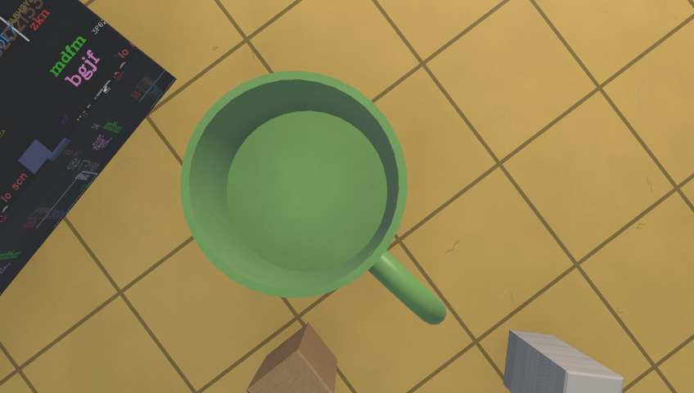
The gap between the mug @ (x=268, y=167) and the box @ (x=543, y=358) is 4 cm.
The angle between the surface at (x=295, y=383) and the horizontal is 0°.
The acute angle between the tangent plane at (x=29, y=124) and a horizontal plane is 0°.
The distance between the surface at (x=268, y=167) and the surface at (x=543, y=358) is 14 cm.
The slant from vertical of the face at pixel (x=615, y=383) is 88°.
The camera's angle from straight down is 2°.
